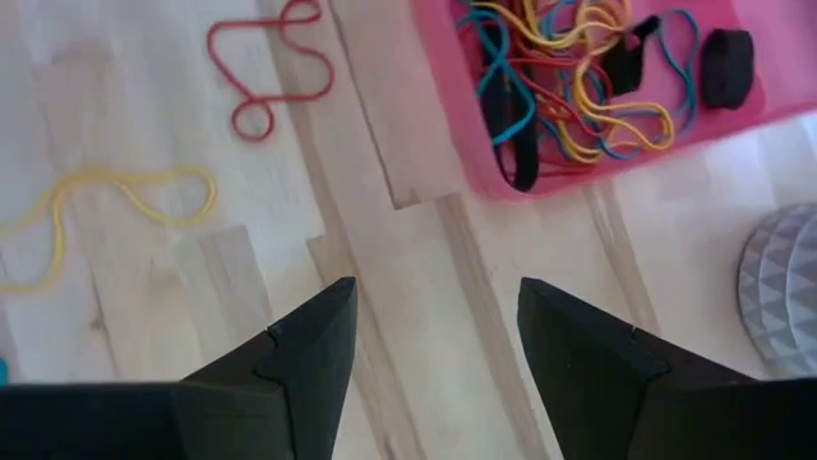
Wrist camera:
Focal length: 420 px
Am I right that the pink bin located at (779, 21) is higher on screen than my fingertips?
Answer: Yes.
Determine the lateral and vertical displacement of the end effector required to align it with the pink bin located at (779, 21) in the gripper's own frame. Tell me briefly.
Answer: Roughly 26.6 cm right and 9.3 cm up.
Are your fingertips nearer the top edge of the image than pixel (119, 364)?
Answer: Yes.
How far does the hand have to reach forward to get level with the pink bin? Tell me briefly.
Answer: Estimated 24.5 cm.
